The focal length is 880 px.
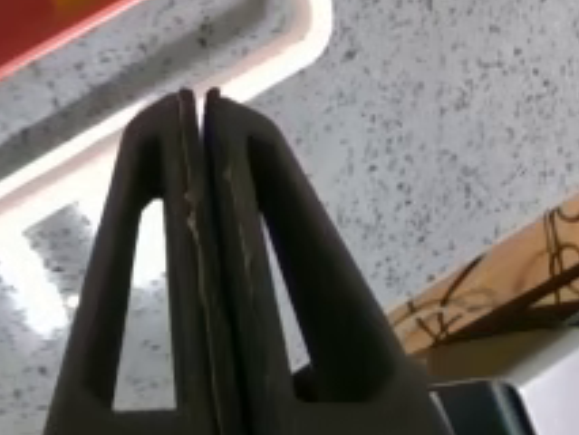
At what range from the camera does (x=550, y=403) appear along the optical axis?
1.523 ft

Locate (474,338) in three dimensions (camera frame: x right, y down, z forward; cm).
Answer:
(9.4, 6.3, 49.4)

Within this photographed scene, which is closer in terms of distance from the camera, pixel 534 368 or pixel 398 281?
pixel 398 281

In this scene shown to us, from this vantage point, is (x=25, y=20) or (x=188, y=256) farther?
(x=25, y=20)

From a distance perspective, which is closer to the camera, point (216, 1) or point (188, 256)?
point (188, 256)

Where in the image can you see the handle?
(88,148)

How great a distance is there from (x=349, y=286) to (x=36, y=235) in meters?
0.23

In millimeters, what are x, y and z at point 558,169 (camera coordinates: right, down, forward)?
(111, -21, 397)

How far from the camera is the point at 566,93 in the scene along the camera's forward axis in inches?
15.25

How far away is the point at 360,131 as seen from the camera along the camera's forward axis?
344 millimetres

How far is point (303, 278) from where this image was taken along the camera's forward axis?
93mm

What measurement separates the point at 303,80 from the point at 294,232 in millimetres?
236

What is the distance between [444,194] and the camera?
37.2cm

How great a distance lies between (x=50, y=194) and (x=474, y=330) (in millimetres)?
304

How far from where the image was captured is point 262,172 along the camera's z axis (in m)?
0.10

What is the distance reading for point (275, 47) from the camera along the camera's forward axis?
0.28 metres

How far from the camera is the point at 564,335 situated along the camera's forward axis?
1.542 feet

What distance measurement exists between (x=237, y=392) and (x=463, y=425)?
1.352 ft
